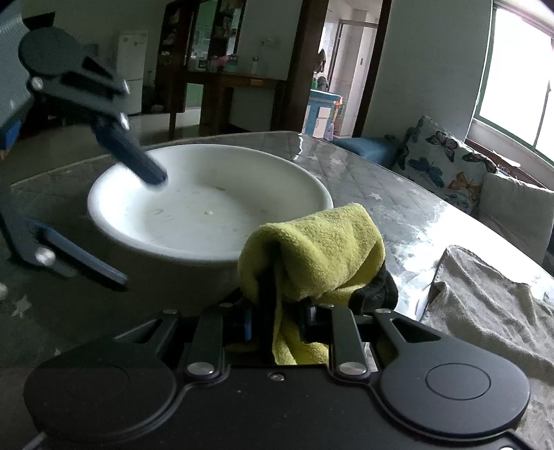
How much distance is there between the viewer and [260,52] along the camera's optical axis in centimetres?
215.9

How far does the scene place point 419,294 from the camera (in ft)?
0.695

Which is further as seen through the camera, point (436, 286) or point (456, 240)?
point (456, 240)

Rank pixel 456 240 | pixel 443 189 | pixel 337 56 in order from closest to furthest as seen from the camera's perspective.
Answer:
pixel 456 240
pixel 443 189
pixel 337 56

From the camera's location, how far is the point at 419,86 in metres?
1.412

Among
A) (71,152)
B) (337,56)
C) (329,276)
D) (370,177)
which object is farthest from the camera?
(337,56)

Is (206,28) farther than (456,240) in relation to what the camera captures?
Yes

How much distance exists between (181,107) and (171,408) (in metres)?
4.207

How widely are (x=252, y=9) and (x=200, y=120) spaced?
1.626 meters

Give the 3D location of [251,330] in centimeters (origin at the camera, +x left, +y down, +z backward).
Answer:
(1.0, 3.9, -9.6)

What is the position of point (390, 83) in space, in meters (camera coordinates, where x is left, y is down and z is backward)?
(-0.831, -1.078, -1.556)

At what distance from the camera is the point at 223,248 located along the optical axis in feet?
0.696

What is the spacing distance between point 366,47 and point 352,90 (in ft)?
2.605

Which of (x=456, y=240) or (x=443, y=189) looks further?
(x=443, y=189)

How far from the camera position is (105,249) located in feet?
0.612

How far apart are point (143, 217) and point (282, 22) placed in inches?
102.30

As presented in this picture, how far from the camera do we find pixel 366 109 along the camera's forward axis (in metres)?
1.772

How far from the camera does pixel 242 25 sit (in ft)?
7.230

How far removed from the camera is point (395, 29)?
134.6cm

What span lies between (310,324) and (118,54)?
4152 millimetres

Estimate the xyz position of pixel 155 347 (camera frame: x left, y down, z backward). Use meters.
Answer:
(0.034, 0.033, -0.062)

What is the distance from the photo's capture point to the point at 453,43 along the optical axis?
1.102 m

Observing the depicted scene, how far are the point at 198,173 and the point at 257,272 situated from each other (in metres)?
0.214
